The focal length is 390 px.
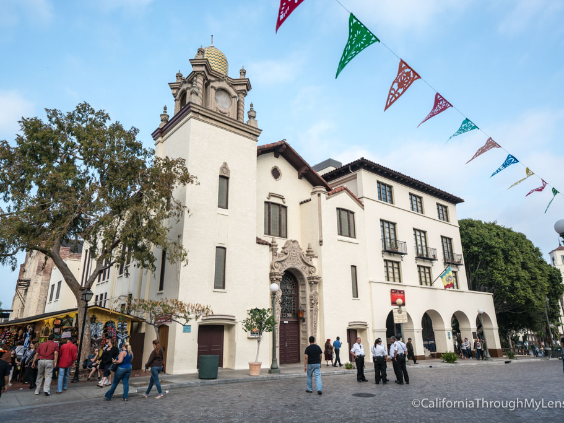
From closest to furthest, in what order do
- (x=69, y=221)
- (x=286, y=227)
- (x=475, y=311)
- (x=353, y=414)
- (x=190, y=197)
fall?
(x=353, y=414)
(x=69, y=221)
(x=190, y=197)
(x=286, y=227)
(x=475, y=311)

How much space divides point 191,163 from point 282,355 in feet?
40.8

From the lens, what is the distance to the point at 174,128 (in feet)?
78.8

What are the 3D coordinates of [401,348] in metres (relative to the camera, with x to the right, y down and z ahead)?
(4.52, 5.17, 14.77)

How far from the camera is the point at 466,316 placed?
1306 inches

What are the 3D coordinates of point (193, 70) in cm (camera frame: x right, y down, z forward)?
(-540, -864, 2432)

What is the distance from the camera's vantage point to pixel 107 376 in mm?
14442

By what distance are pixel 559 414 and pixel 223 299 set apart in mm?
14946

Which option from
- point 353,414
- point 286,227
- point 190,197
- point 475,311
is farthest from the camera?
point 475,311

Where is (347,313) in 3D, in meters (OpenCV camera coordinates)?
(4.27, 6.62, 25.45)

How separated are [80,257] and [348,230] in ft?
95.0

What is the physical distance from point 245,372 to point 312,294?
722 cm

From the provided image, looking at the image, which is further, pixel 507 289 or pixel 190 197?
pixel 507 289

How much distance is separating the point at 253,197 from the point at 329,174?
11434 millimetres

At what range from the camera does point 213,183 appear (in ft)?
72.4

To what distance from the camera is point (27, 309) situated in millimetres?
46338

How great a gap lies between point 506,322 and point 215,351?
3522 centimetres

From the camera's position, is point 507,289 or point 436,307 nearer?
point 436,307

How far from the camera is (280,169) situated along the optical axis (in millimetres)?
27270

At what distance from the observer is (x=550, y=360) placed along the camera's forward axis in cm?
3323

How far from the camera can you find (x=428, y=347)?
32.4 m

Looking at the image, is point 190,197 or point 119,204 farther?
point 190,197

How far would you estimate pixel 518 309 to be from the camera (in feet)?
130
